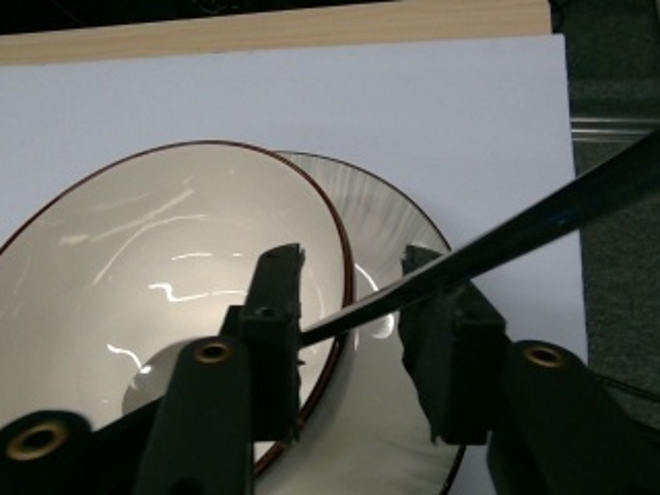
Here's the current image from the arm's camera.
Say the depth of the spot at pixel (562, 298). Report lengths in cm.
Roughly 17.1 centimeters from the viewpoint.
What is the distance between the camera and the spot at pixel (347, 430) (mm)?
Around 148 millimeters.
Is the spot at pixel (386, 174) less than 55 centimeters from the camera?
yes
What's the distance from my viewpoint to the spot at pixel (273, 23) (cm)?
Estimated at 37.9 centimeters.
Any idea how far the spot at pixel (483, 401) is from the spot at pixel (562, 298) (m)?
Close to 0.113 meters.
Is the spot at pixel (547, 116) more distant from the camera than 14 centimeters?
yes
